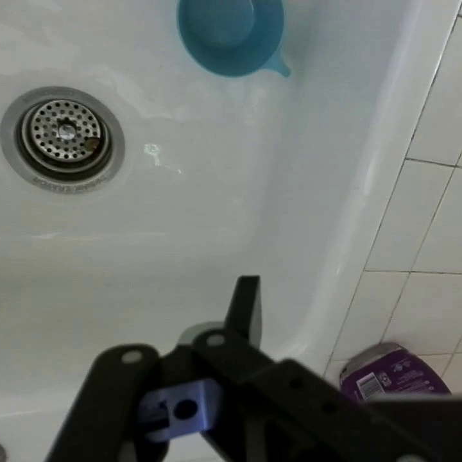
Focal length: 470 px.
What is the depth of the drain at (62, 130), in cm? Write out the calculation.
Physical size ≈ 11.0 cm
Endpoints: (62, 87), (62, 192)
Apparent size = 192 - 87 = 105 px
Distance from the camera = focal length · physical size / apparent size = 470 · 11.0 / 105 = 49.2 cm
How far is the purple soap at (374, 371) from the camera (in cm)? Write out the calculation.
Physical size ≈ 9.0 cm
Endpoints: (341, 375), (429, 367)
Apparent size = √((429 - 341)² + (375 - 367)²) = 88 px
Distance from the camera = focal length · physical size / apparent size = 470 · 9.0 / 88 = 48.1 cm
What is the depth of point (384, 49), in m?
0.367
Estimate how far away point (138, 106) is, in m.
0.488
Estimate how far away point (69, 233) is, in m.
0.522
